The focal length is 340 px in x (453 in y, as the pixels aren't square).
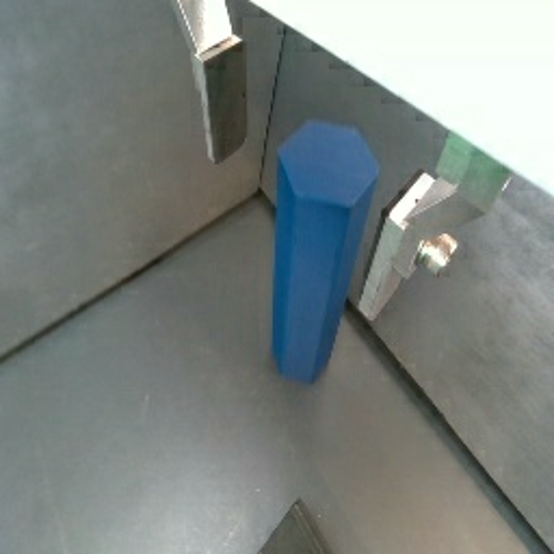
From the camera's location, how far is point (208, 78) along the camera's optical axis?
0.123 meters

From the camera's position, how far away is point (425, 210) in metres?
0.101

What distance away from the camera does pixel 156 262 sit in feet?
1.067

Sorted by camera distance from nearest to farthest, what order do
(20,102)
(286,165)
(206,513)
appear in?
(286,165)
(206,513)
(20,102)

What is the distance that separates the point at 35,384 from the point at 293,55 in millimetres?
327

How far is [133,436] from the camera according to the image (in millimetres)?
252

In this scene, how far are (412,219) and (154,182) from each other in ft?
0.864

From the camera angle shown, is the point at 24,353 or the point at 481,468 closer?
the point at 481,468

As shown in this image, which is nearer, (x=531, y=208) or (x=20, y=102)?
(x=531, y=208)

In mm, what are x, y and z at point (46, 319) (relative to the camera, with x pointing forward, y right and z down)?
(282, -188, 25)

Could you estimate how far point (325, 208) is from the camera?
158mm

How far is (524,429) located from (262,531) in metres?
0.184

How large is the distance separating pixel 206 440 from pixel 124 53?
0.254 meters

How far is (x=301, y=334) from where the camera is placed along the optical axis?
230mm

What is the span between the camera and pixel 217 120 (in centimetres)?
13.2

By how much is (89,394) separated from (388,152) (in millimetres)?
287

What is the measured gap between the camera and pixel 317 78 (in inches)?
13.02

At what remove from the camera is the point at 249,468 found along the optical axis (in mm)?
244

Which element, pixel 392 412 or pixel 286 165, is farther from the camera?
pixel 392 412

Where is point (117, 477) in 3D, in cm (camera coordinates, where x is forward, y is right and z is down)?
(23.9, -10.8, 10.6)

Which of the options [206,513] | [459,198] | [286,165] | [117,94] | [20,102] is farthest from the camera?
[117,94]

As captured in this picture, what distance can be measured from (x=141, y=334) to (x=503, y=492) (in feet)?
0.959

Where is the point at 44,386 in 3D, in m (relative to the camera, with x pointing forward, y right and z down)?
(0.267, -0.180, 0.064)
